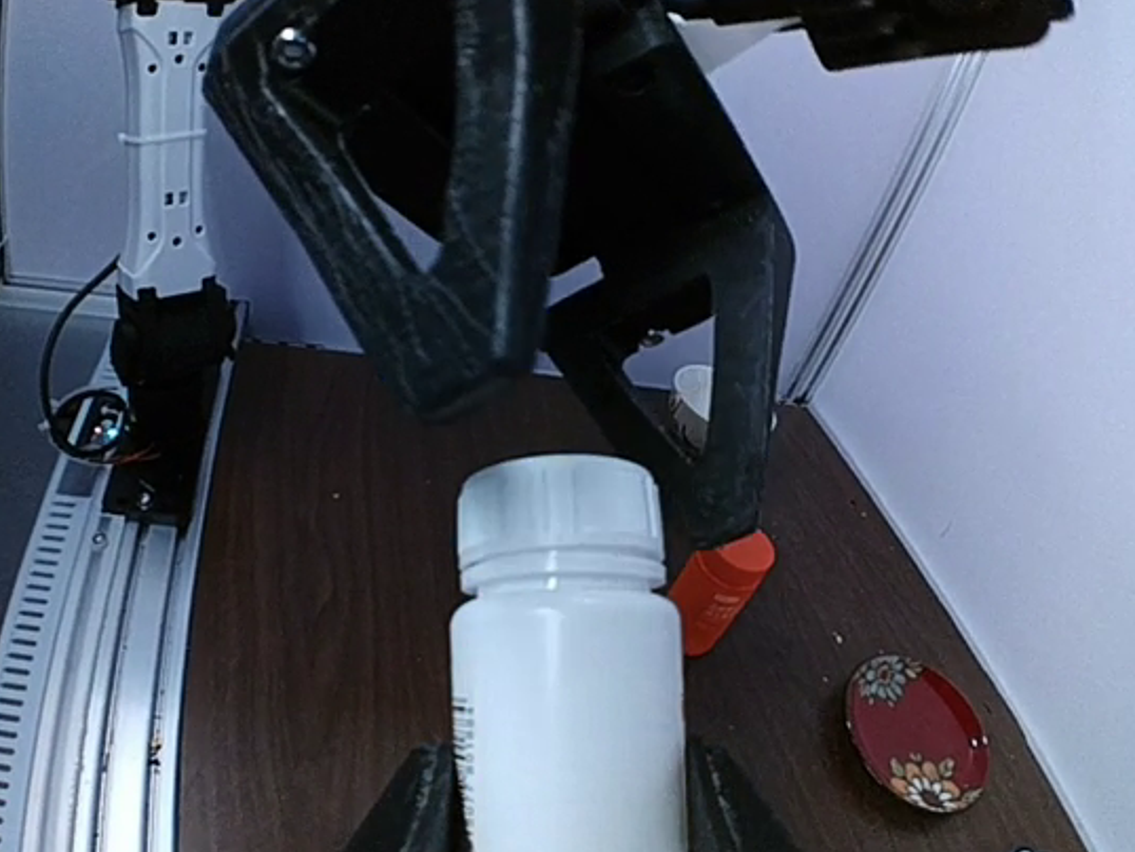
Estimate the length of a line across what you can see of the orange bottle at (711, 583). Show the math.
True size ~ 5.1 cm
Opposite edges: (685, 563), (741, 606)
Size in pixels = sqrt((741 - 685)**2 + (606 - 563)**2) = 71 px
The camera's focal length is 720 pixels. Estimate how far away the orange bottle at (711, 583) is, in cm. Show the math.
Distance from the camera = focal length * true size / size in pixels = 720 * 5.1 / 71 = 51.7 cm
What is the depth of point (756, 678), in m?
0.524
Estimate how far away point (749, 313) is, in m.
0.145
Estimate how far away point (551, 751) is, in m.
0.077
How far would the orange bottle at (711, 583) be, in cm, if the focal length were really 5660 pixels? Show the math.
Distance from the camera = focal length * true size / size in pixels = 5660 * 5.1 / 71 = 406.6 cm
